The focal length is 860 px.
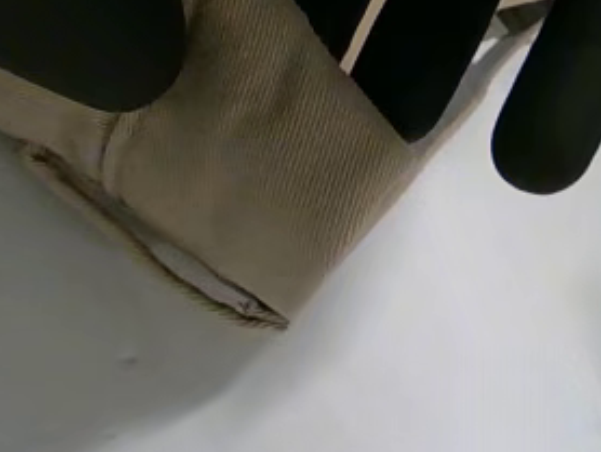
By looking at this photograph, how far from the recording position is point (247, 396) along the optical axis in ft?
0.59

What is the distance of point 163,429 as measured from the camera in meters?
0.16

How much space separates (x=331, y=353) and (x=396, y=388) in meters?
0.02

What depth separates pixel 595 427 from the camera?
0.27 m

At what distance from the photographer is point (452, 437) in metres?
0.22

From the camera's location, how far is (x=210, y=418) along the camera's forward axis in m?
0.17

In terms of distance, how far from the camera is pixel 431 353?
0.757 feet

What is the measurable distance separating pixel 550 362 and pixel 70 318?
171 millimetres

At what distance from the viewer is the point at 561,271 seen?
12.37 inches

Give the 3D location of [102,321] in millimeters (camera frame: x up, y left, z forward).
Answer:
(-18, 37, 162)

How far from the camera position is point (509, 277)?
28.2 cm

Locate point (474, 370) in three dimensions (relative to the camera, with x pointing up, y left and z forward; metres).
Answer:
(-0.040, -0.048, 0.242)

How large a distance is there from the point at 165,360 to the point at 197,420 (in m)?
0.01

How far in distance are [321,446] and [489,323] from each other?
3.63 inches

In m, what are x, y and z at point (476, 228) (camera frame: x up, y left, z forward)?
(0.000, -0.058, 0.284)

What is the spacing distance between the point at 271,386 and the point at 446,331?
74mm

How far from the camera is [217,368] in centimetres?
17.6

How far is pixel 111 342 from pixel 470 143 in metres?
0.19
